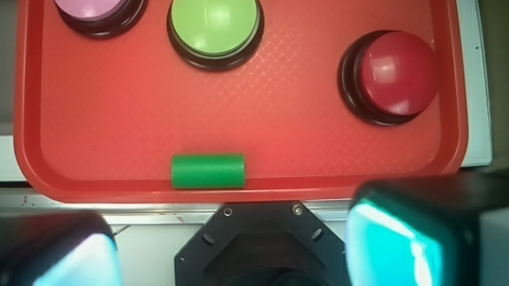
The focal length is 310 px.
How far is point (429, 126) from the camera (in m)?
0.29
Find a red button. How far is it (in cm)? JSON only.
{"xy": [397, 74], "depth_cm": 25.5}
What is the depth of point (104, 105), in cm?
28.5
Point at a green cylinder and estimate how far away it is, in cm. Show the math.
Pixel: (208, 169)
Edges: (171, 171), (245, 171)
Span in the image = 245 - 171 = 74 px
True span ≈ 6.1 cm
Depth = focal length * true span / span in the image = 310 * 6.1 / 74 = 25.6 cm
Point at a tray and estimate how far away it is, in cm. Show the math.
Pixel: (44, 169)
Edges: (17, 44), (460, 44)
Span in the image = 460 - 17 = 443 px
True span ≈ 40.9 cm
Depth = focal length * true span / span in the image = 310 * 40.9 / 443 = 28.6 cm
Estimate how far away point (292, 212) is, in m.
0.27
